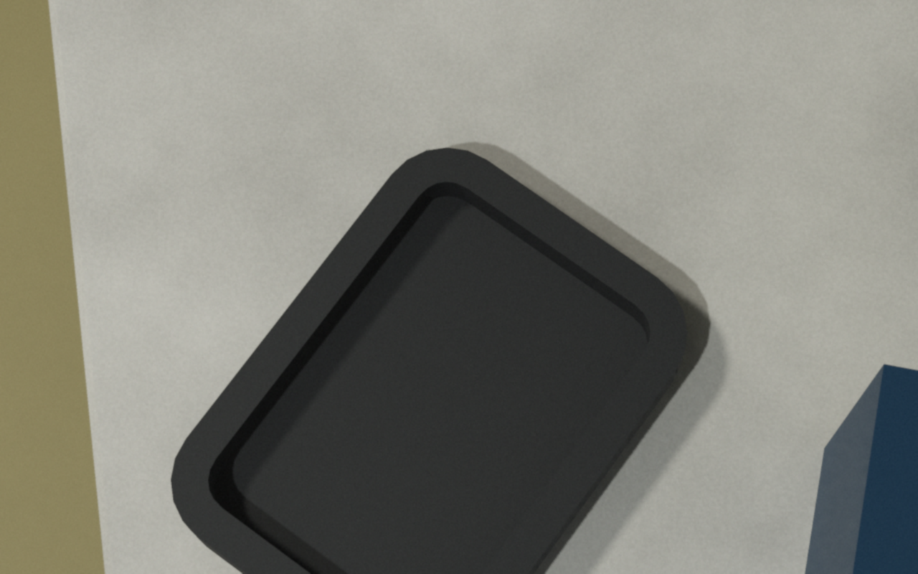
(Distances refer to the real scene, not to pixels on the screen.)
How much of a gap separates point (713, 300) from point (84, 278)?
0.133 meters

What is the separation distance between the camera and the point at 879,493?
38.0 centimetres

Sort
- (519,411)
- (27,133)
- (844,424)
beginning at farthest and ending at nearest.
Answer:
(27,133) → (519,411) → (844,424)

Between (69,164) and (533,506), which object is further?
(69,164)

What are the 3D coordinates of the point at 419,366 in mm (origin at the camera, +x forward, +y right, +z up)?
(461, -8, -16)

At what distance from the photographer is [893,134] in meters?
0.476

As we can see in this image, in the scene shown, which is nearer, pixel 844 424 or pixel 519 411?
pixel 844 424

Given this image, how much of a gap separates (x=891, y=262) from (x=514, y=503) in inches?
3.74

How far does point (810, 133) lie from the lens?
0.476m

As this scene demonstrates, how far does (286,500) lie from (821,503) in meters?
0.108

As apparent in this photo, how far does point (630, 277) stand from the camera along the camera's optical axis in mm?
455

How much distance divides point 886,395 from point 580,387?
0.294 feet

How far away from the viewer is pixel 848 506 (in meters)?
0.399

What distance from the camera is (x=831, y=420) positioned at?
0.460m

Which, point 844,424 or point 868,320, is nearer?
point 844,424

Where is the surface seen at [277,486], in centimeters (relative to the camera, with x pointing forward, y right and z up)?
(45.5, -3.7, -4.1)

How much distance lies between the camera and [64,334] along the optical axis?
3.623ft

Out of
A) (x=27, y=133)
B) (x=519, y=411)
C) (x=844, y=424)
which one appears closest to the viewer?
(x=844, y=424)

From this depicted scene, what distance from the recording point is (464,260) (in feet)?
1.533

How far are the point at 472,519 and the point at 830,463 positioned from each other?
7.3cm

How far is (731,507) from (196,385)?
4.48 inches

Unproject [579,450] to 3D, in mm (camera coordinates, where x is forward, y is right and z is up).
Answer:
(446, 24, -33)

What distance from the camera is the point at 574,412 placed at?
1.503 feet
